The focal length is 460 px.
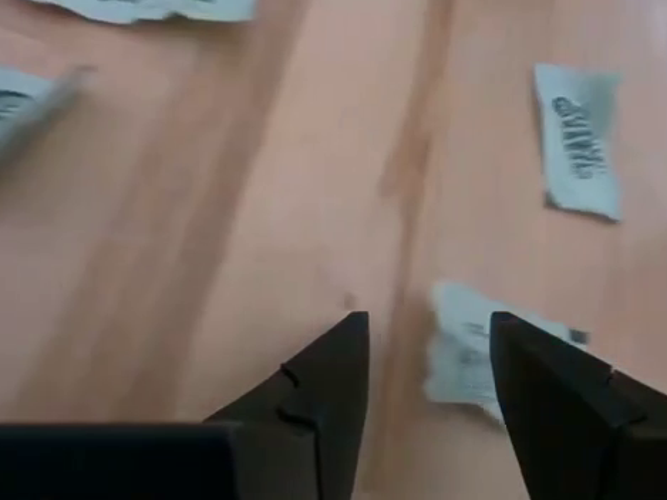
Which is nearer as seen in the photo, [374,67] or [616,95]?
[374,67]

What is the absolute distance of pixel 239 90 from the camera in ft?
0.404

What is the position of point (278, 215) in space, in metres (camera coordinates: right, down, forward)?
(-0.013, -0.009, 0.116)

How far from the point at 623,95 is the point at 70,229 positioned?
20.5 centimetres

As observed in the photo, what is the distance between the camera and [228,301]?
105 millimetres

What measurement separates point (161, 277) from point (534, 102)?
138mm

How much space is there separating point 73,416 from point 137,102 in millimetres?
69

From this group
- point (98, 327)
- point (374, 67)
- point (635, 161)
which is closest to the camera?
point (98, 327)

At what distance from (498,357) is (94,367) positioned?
8.1cm

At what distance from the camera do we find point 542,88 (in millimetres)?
165

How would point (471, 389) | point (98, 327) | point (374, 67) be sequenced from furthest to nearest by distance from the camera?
point (374, 67)
point (471, 389)
point (98, 327)

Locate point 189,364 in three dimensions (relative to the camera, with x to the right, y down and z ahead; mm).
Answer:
(-29, 24, 99)

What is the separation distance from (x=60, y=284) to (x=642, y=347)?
165 mm

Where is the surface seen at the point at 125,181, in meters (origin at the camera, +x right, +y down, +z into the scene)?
(-0.045, -0.015, 0.107)

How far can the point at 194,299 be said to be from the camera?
10.3cm

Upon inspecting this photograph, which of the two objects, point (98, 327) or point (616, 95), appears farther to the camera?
point (616, 95)

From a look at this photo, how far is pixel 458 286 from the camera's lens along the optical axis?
0.415 ft

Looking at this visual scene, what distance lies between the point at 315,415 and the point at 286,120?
8.6 cm

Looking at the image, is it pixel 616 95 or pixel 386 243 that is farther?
pixel 616 95

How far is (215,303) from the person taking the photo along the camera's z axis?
105mm

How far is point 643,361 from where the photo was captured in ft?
0.464

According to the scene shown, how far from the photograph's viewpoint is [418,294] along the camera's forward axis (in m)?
0.122

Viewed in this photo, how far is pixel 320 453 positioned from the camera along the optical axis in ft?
0.201
